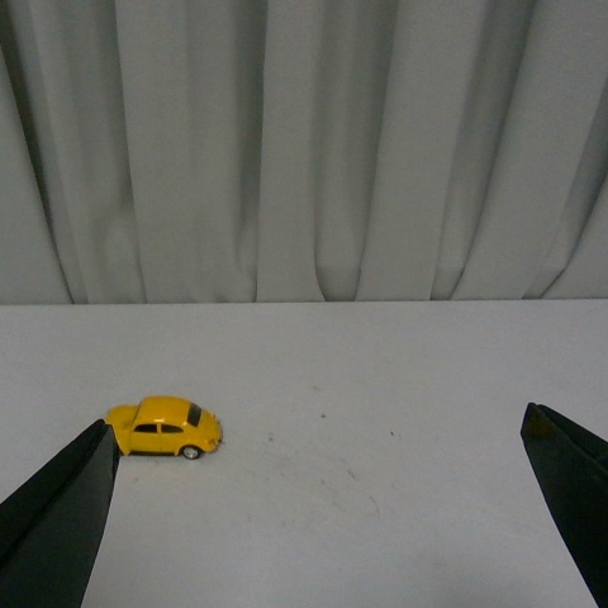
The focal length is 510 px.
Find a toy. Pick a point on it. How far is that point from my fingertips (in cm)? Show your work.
Where the fingertips would meet: at (295, 423), depth ≈ 10.0 cm
Toy: at (167, 424), depth ≈ 39.0 cm
Forward = object depth - fingertip depth = 39.0 - 10.0 = 29.0 cm
Right of the fingertips ≈ -7.6 cm
Down from the fingertips ≈ 6.6 cm
Distance = √(forward² + right² + down²) = √(29.0² + (-7.6)² + 6.6²) = 30.7 cm
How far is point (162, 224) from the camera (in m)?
0.581
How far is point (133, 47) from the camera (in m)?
0.472
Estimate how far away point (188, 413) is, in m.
0.401
